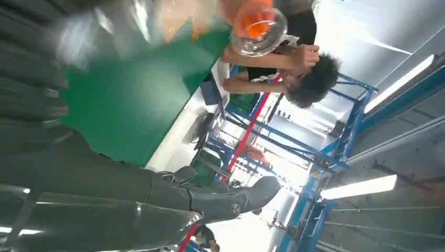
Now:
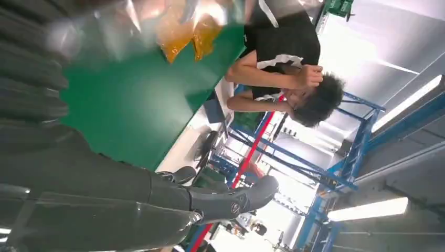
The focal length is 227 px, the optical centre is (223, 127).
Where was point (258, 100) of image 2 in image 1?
[254, 81]
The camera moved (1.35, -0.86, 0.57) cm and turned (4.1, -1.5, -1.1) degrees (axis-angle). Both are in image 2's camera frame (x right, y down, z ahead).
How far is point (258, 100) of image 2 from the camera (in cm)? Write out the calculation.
Match in image 1: (254, 81)
Lens distortion: small
Without the rotation = (254, 81) rotated by (-4.1, 1.5, 1.1) degrees = (260, 98)
Disparity in x = 260 - 258 = 2 px, too small to triangulate
Depth by eye ≈ 112.9 cm
